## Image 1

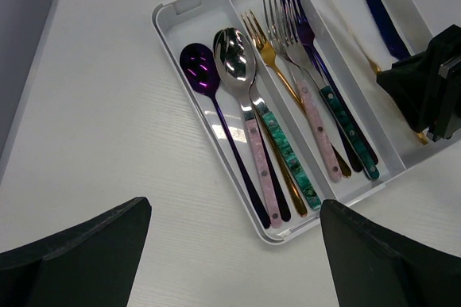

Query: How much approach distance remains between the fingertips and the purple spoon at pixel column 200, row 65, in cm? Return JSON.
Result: {"answer_cm": 20.5}
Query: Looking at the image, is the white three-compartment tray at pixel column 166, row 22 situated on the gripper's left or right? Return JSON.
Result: {"answer": "left"}
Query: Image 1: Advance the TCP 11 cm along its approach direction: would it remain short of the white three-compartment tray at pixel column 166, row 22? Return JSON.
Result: {"answer": true}
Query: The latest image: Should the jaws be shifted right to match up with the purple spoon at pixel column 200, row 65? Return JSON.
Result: {"answer": false}
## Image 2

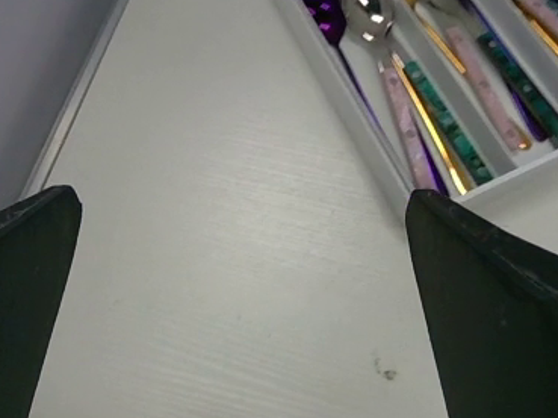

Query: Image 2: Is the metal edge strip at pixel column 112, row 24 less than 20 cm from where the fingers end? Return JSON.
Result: {"answer": false}
